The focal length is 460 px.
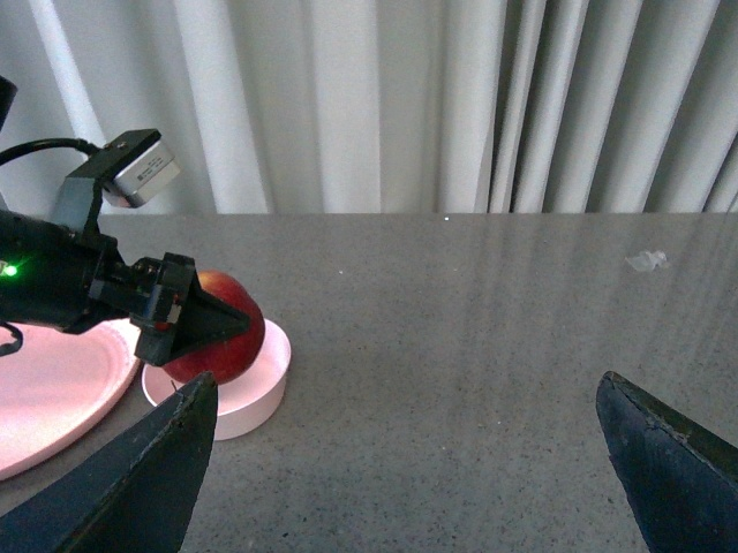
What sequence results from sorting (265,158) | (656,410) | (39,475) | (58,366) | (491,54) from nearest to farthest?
1. (656,410)
2. (39,475)
3. (58,366)
4. (491,54)
5. (265,158)

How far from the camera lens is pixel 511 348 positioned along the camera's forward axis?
456mm

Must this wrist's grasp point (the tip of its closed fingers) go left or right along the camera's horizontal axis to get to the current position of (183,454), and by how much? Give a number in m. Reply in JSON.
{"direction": "left", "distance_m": 0.042}

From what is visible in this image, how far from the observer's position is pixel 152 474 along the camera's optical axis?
7.4 cm

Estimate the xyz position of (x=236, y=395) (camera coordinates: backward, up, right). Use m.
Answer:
(-0.400, -0.099, -0.116)

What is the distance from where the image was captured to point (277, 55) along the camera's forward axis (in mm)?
612

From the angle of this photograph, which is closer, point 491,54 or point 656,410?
point 656,410

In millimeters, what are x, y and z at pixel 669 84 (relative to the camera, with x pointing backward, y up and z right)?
(-593, 258, 391)

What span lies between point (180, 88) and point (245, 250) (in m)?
0.253

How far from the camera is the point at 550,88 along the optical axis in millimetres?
592

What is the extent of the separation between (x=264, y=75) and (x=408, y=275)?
0.344 m

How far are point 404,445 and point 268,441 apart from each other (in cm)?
10.8

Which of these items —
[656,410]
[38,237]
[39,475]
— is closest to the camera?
[656,410]

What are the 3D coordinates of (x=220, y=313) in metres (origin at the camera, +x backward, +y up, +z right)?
(-0.319, -0.022, -0.103)

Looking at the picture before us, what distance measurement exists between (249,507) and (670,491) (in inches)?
11.86

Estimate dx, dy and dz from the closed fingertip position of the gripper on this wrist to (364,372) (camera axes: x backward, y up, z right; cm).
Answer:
(-32.8, -6.2, -1.2)

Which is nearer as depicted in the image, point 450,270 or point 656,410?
point 656,410

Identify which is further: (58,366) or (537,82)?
(537,82)

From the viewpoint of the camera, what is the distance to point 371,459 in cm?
35.2

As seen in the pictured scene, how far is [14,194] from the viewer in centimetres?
71.1

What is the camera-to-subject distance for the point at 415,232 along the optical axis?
67.5cm

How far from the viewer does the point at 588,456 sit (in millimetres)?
353

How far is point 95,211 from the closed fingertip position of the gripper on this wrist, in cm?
22.8

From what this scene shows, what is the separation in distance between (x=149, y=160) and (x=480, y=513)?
0.314 m

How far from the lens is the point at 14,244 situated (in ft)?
0.734

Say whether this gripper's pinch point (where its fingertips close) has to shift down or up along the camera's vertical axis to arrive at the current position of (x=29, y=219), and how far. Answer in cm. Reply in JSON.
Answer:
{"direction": "up", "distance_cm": 5.5}

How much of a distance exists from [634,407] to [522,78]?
595 millimetres
